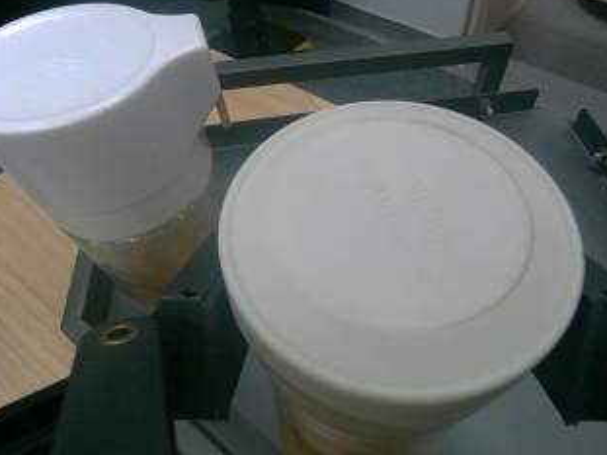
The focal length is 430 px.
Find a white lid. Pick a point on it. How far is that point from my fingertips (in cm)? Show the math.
Where the fingertips would meet: pixel (374, 245), depth ≈ 11.2 cm
White lid: pixel (401, 247), depth ≈ 6.5 cm
Forward = object depth - fingertip depth = 6.5 - 11.2 = -4.7 cm
Right of the fingertips ≈ 0.0 cm
Down from the fingertips ≈ -0.3 cm
Distance = √(forward² + right² + down²) = √((-4.7)² + 0.0² + (-0.3)²) = 4.7 cm
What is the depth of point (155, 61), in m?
0.100
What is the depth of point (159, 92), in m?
0.101
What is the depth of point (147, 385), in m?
0.056
